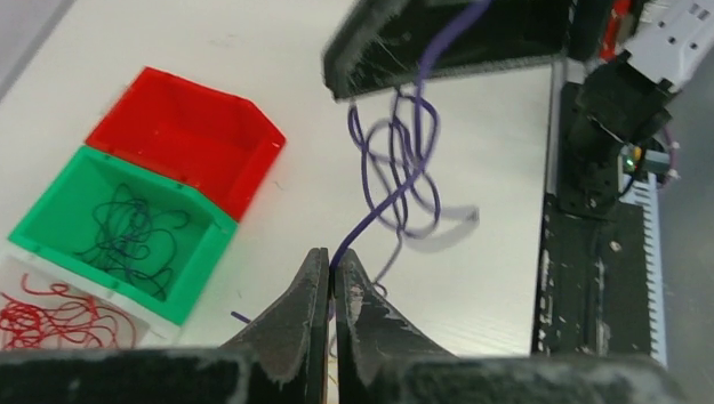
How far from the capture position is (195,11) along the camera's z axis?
0.712 metres

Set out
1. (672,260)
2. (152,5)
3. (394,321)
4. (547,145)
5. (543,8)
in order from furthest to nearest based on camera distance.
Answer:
1. (152,5)
2. (547,145)
3. (672,260)
4. (543,8)
5. (394,321)

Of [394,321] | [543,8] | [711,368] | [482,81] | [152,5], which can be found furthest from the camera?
[152,5]

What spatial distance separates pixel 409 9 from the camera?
14.3 centimetres

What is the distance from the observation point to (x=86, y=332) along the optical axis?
487mm

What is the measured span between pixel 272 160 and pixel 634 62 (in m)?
0.390

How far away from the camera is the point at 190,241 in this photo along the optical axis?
1.782 ft

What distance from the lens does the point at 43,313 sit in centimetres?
46.9

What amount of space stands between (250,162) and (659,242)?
47.1 centimetres

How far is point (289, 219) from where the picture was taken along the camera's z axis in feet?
1.853

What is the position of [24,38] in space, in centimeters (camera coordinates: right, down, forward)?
(-47.1, -23.2, 67.3)

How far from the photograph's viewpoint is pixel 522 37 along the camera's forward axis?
162 mm

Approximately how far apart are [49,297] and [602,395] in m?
0.552

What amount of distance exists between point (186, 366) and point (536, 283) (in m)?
0.560

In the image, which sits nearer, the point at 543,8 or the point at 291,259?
the point at 543,8

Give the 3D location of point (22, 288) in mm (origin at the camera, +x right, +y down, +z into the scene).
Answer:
(-312, 80, 447)

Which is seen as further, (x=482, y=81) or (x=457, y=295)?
(x=482, y=81)

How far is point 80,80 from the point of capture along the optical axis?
2.117ft

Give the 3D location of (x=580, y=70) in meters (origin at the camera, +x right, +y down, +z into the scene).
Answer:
(0.309, -0.182, 0.687)

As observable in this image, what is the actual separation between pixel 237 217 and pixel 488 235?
0.924ft

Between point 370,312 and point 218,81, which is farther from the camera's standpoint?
point 218,81

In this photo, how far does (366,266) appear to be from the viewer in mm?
545

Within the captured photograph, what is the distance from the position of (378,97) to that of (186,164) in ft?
0.852
